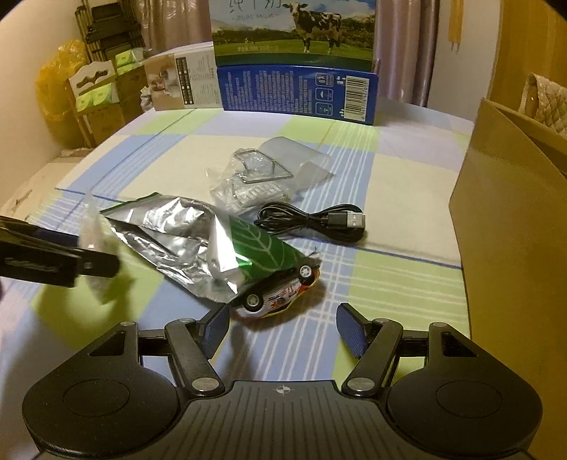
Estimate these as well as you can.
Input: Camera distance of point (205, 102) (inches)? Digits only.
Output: 17.9
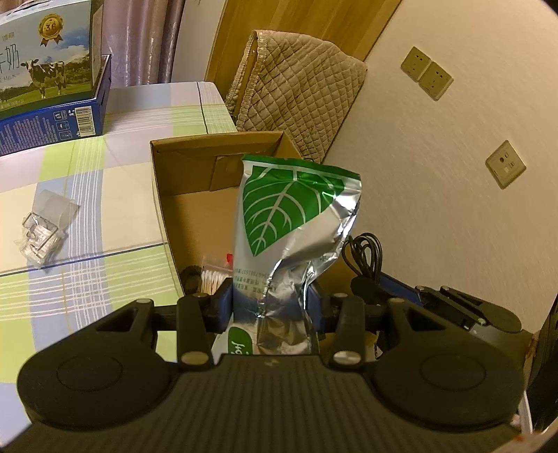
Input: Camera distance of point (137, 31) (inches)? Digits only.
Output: 36.9
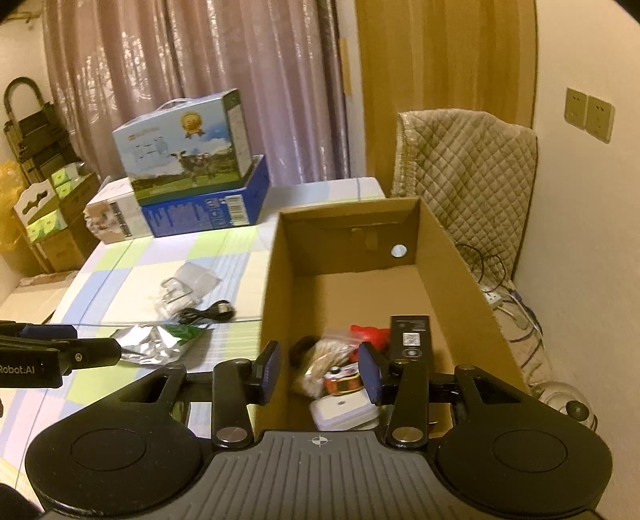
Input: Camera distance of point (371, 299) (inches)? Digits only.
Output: 17.6
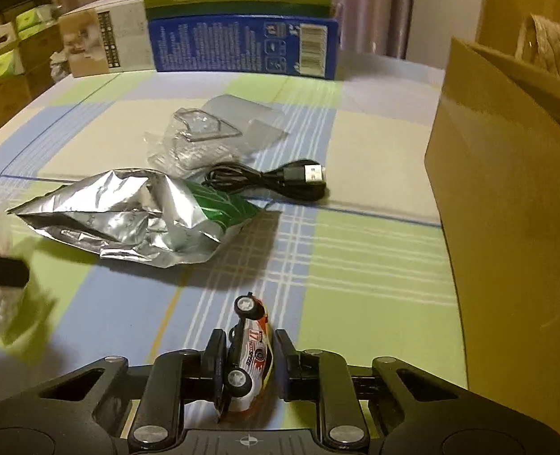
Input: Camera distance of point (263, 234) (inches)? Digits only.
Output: 9.0
